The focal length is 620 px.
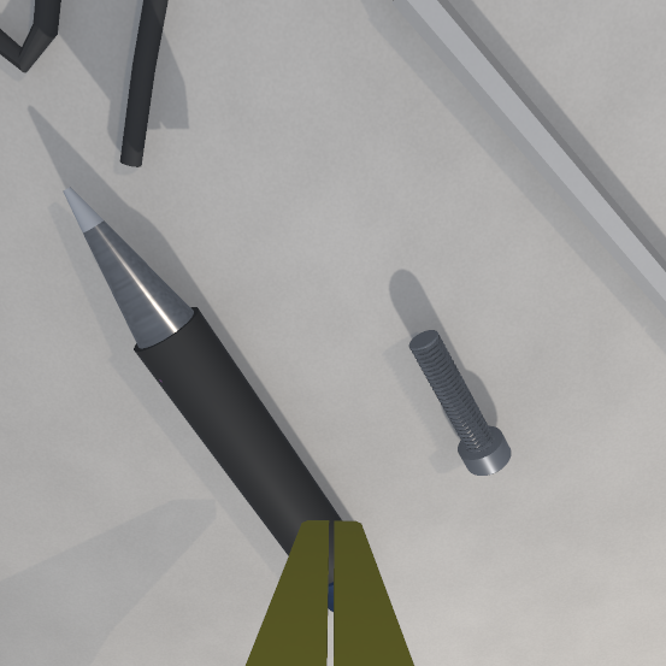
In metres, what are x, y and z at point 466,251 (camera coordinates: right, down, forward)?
(0.031, -0.019, 0.145)

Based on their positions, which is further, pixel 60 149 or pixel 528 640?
pixel 528 640

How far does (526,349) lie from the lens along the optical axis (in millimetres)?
156

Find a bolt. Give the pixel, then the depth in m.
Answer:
[460, 407], 0.151 m

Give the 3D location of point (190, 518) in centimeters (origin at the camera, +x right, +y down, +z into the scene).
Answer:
(-4.1, 5.3, 17.8)

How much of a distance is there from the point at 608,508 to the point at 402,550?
0.06 metres

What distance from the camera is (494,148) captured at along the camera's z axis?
5.31 inches

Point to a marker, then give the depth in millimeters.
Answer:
(208, 389), 141 millimeters

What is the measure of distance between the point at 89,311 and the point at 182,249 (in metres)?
0.03

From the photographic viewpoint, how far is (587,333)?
154 mm

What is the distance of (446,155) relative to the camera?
0.445 ft

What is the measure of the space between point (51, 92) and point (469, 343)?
11.0 cm

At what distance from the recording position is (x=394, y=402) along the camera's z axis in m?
0.16

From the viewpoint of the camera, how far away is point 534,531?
0.593ft

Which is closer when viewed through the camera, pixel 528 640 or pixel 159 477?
pixel 159 477

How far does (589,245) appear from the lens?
0.14 metres

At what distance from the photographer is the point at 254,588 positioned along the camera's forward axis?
0.621 ft

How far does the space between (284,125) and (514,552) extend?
137 millimetres
